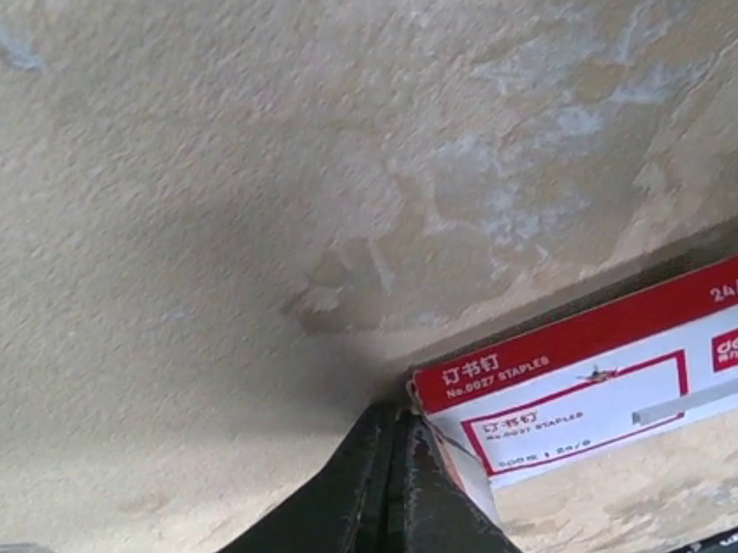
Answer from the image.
**Question:** Which is the far one, the point at (116, 209) or the point at (470, 327)?
[A] the point at (116, 209)
[B] the point at (470, 327)
**Answer:** B

**Question:** What is the distance between the camera and the point at (58, 155)?
[A] 33mm
[B] 20mm
[C] 93mm
[D] 56mm
**Answer:** C

**Question:** Give me the range from the camera to the point at (171, 508).
[A] 154mm
[B] 88mm
**Answer:** A

